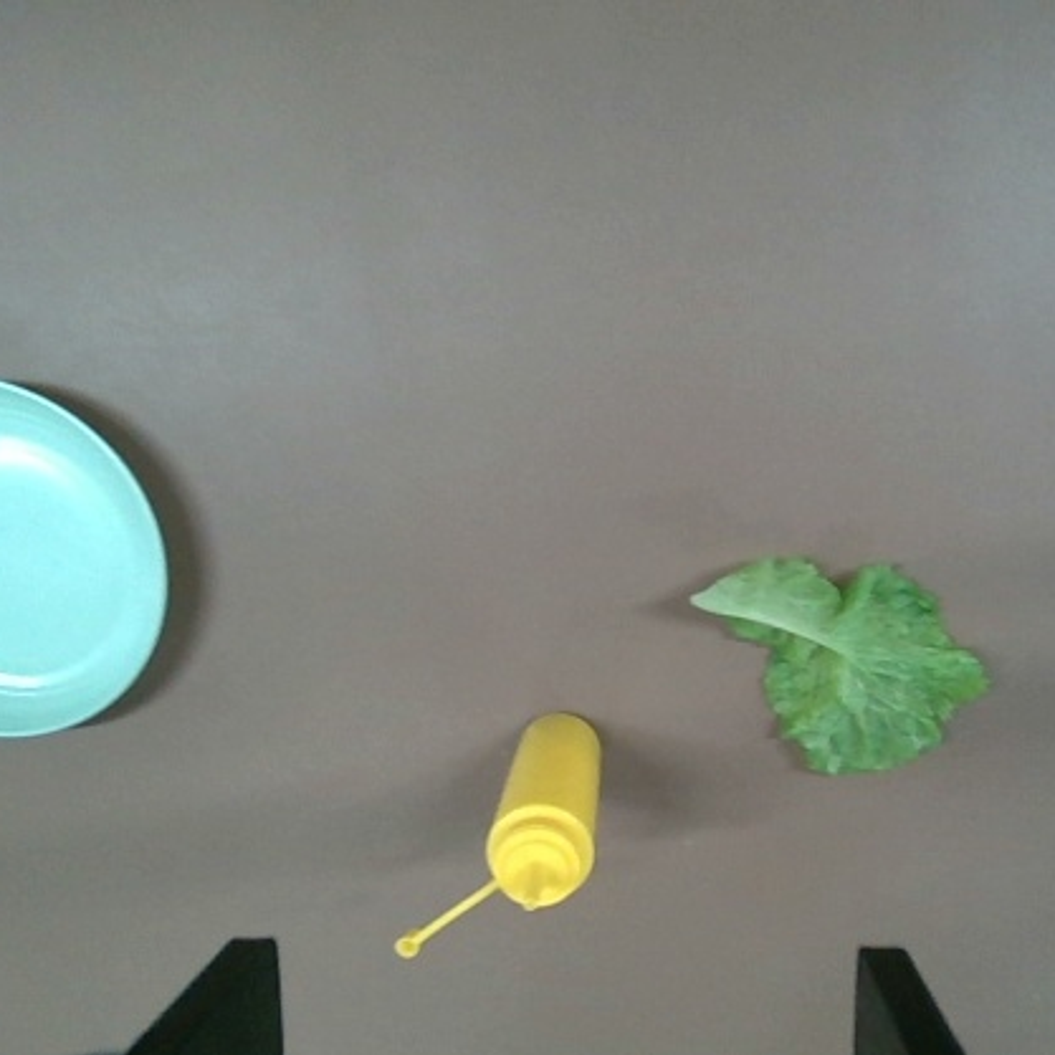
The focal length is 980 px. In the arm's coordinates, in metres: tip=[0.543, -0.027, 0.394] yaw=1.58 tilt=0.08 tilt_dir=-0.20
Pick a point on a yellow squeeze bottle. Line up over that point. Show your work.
Yellow squeeze bottle: at (540, 810)
Spot straight below the gripper: (625, 584)
Error right in the picture ≈ -0.037 m
Error up in the picture ≈ -0.080 m
Picture right, in the arm's axes = (cos(yaw), sin(yaw)) = (cos(1.58), sin(1.58)) = (-0.009, 1.000)
Picture up, in the arm's axes = (-sin(yaw), cos(yaw)) = (-1.000, -0.009)
Move = error right × picture right + error up × picture up = -0.037 × (-0.009, 1.000) + (-0.080) × (-1.000, -0.009) = (0.080, -0.036) m
Target = tip + move = (0.543, -0.027) + (0.080, -0.036) = (0.623, -0.063) m
Length of the move = √(0.080² + (-0.036)²) = 0.088 m
Lined up before the move (within 0.02 m)? 0.088 ≥ 0.02, so no
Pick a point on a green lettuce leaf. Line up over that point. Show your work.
Green lettuce leaf: at (851, 664)
Spot straight below the gripper: (625, 584)
Error right in the picture ≈ 0.124 m
Error up in the picture ≈ -0.042 m
Picture right, in the arm's axes = (cos(yaw), sin(yaw)) = (cos(1.58), sin(1.58)) = (-0.009, 1.000)
Picture up, in the arm's axes = (-sin(yaw), cos(yaw)) = (-1.000, -0.009)
Move = error right × picture right + error up × picture up = 0.124 × (-0.009, 1.000) + (-0.042) × (-1.000, -0.009) = (0.041, 0.124) m
Target = tip + move = (0.543, -0.027) + (0.041, 0.124) = (0.584, 0.097) m
Length of the move = √(0.041² + 0.124²) = 0.131 m
Lined up before the move (within 0.02 m)? 0.131 ≥ 0.02, so no
